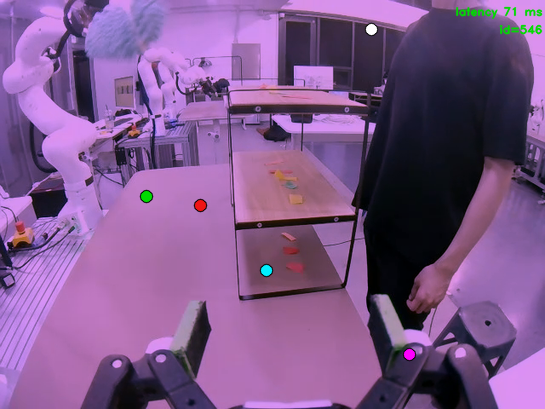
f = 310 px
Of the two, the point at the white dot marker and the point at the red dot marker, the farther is the point at the white dot marker.
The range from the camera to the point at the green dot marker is 40.8 inches.
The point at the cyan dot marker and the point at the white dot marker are 335.3 inches apart.
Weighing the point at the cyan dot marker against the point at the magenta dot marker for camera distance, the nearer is the point at the magenta dot marker.
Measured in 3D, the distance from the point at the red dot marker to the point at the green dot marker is 10.0 inches.
